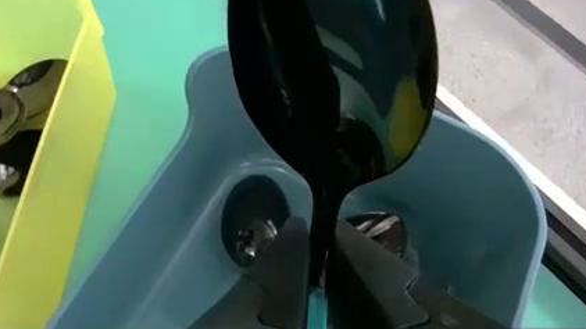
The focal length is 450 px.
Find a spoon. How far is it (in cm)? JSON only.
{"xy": [332, 31], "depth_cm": 8.1}
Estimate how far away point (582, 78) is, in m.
1.331
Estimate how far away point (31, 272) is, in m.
0.177
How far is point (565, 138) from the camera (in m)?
1.250
